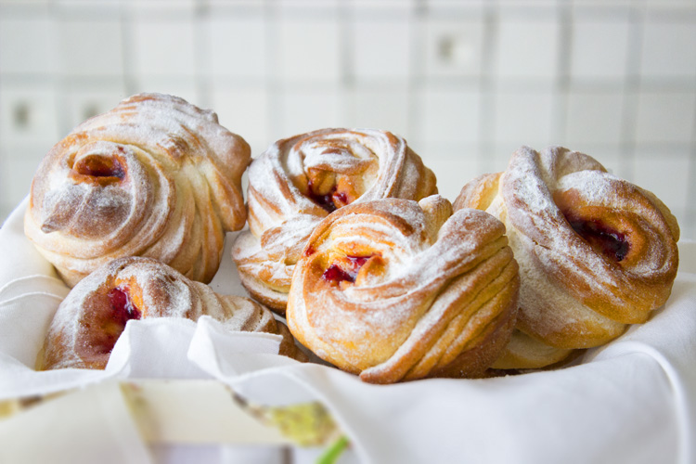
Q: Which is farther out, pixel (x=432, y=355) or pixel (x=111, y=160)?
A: pixel (x=111, y=160)
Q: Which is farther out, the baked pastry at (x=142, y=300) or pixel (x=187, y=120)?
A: pixel (x=187, y=120)
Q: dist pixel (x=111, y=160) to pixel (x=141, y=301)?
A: about 2.7in
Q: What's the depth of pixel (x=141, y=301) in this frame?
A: about 13.6in
